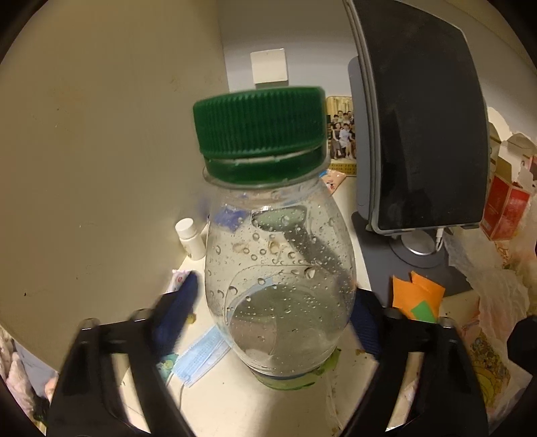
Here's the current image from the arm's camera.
<question>Nearer to camera: the blue face mask, or the small white pill bottle?</question>
<answer>the blue face mask</answer>
<question>How long do you think the small white pill bottle is?</question>
<answer>6.8 centimetres</answer>
